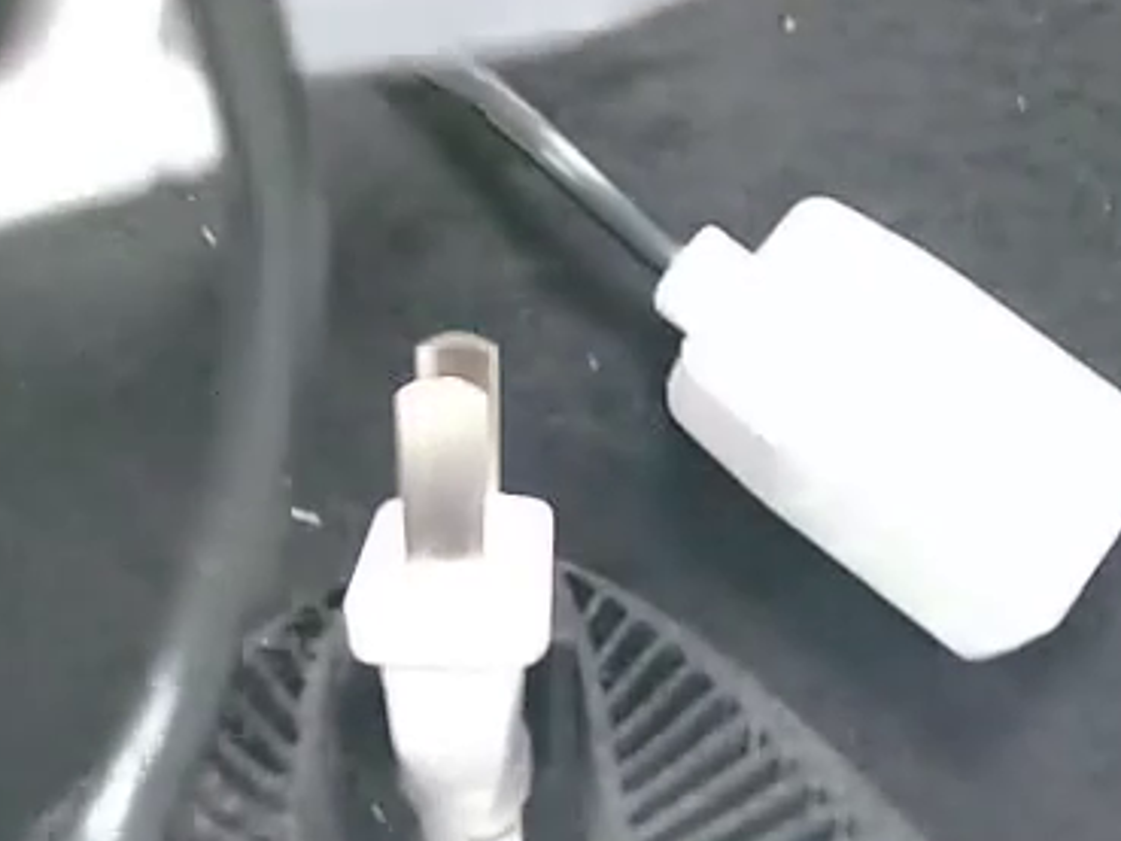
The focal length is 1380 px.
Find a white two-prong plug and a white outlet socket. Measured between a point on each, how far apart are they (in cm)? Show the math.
White two-prong plug: pixel (438, 596), depth ≈ 10.8 cm
White outlet socket: pixel (918, 429), depth ≈ 14.4 cm
Difference in the image plane ≈ 4.9 cm
Depth difference = 14.4 - 10.8 = 3.6 cm
Straight-line distance = √(difference in the image plane² + depth difference²) = √(4.9² + 3.6²) = 6.1 cm
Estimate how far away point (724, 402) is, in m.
0.148
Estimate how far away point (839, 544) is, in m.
0.152
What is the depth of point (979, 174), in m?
0.177
